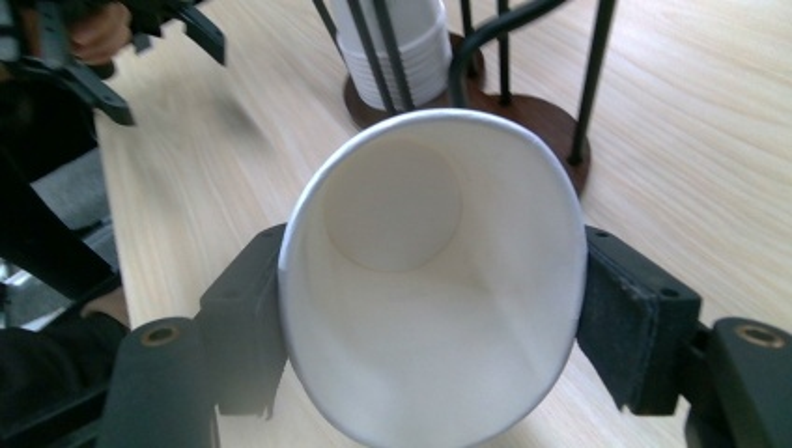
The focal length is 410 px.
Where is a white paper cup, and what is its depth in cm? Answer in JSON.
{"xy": [432, 266], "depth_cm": 15.7}
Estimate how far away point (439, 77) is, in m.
0.274
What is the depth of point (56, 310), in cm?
115.4
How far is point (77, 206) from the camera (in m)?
1.430
